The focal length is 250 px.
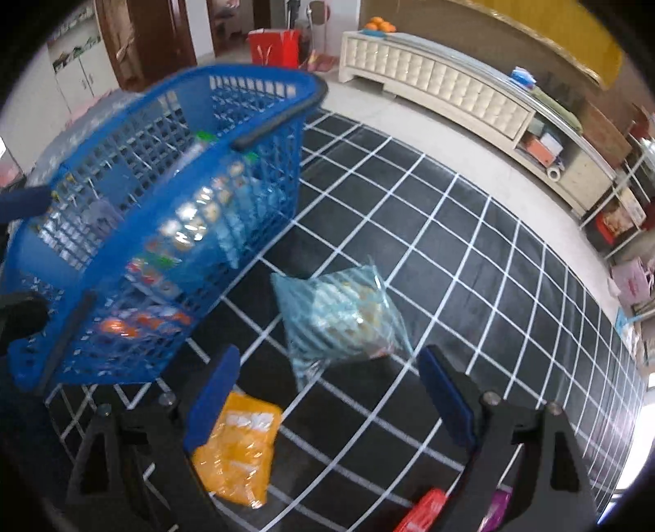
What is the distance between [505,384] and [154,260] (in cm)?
27.0

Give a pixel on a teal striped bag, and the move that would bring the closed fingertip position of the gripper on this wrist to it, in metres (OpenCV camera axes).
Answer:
(340, 315), offset (0.006, -0.013, 0.027)

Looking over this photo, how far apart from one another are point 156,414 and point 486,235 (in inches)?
11.89

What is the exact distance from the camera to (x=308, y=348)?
152 mm

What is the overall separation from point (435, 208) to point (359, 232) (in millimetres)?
93

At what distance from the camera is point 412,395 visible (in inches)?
6.58

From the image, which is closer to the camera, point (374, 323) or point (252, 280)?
point (374, 323)

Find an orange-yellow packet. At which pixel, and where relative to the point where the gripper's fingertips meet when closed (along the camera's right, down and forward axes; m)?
[238,446], offset (-0.066, 0.085, 0.012)

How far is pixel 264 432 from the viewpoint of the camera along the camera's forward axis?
0.486 ft

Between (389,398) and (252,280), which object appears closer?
(389,398)

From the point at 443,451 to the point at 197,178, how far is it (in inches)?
9.25

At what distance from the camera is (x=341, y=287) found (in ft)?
0.534

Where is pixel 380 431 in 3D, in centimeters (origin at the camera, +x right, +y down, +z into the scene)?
(3.7, 11.2, 15.6)

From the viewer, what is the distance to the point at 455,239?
9.00 inches

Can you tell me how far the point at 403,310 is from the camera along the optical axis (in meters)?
0.196

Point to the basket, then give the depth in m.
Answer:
[254, 72], 0.139 m

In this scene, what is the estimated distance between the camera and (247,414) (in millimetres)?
152

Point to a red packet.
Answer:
(422, 512)

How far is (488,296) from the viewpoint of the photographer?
0.668 feet

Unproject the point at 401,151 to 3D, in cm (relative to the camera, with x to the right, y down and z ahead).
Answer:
(9.3, -16.2, 28.4)

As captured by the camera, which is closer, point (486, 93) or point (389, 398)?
point (389, 398)
